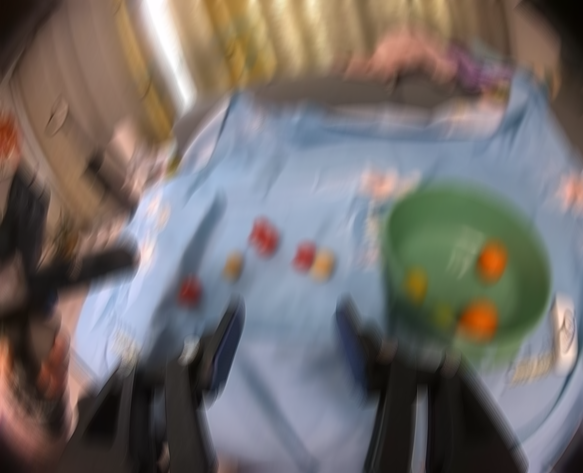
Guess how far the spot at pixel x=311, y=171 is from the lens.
435 mm.

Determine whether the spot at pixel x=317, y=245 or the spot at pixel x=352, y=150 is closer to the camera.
The spot at pixel x=317, y=245.

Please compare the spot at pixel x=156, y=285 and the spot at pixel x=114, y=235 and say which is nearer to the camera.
The spot at pixel x=156, y=285.

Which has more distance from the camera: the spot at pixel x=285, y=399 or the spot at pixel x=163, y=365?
The spot at pixel x=285, y=399.

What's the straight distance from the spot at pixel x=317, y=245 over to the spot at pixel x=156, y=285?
270 mm.

